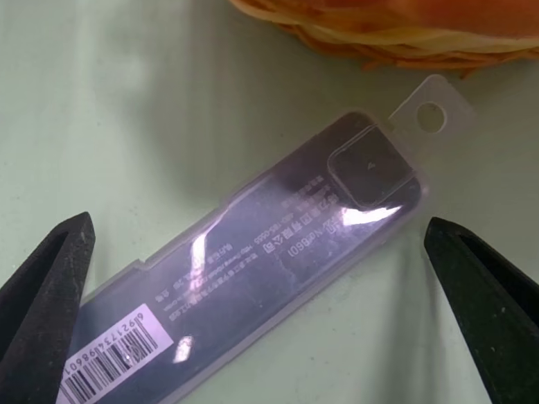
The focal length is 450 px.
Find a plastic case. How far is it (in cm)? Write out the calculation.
Position in the image: (195, 301)
Endpoints: (208, 215), (286, 316)
Size in pixels = sqrt((286 - 208)^2 + (316 - 215)^2) = 128 px
True size ≈ 3.4 cm
Distance = focal length * true size / size in pixels = 450 * 3.4 / 128 = 12.0 cm
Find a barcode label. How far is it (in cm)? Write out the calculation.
Position in the image: (136, 339)
Endpoints: (90, 343), (120, 382)
Size in pixels = sqrt((120 - 90)^2 + (382 - 343)^2) = 49 px
True size ≈ 1.3 cm
Distance = focal length * true size / size in pixels = 450 * 1.3 / 49 = 11.9 cm
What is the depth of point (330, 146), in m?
0.125
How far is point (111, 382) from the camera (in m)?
0.114
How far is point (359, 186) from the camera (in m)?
0.123
